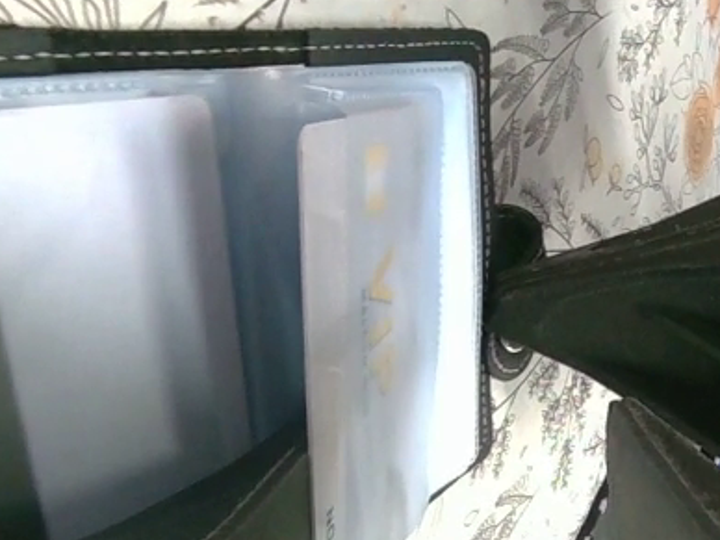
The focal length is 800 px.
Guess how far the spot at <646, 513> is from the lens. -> Roughly 10.9 cm.
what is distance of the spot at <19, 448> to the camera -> 10.1 cm or so.
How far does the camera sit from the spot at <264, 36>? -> Its depth is about 13.4 cm.
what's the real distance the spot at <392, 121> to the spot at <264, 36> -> About 2.5 cm.
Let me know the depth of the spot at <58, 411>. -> It's 10.5 cm away.
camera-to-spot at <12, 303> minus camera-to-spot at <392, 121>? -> -4.4 cm, approximately.
